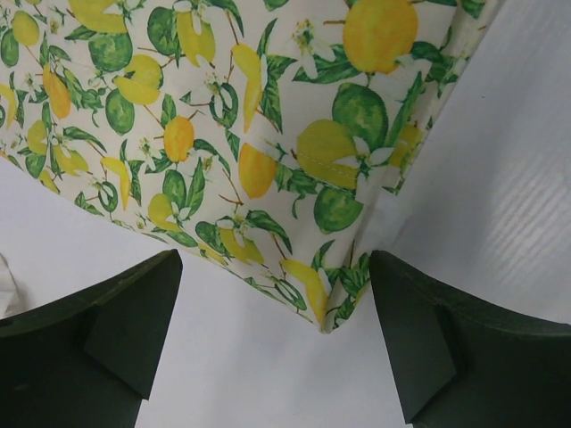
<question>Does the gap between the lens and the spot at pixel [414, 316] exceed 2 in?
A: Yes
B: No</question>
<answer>A</answer>
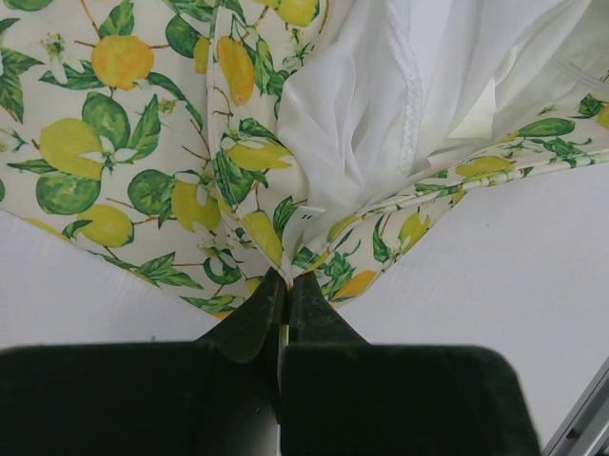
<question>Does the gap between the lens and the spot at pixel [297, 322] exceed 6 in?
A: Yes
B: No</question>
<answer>B</answer>
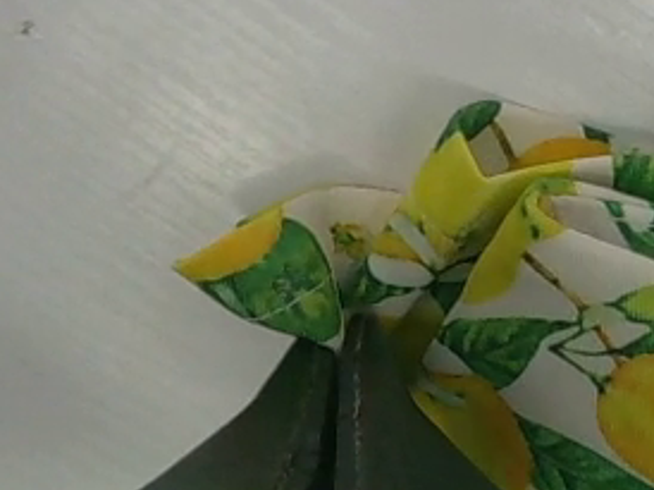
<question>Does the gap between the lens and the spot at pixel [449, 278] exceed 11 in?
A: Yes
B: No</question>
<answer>B</answer>
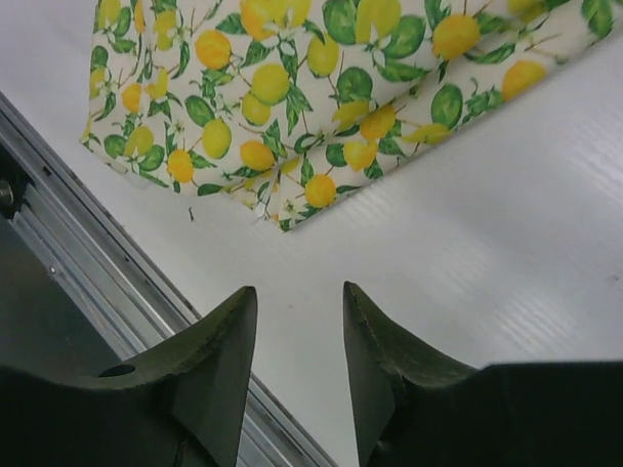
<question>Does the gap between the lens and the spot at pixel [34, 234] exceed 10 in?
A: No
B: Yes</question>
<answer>B</answer>
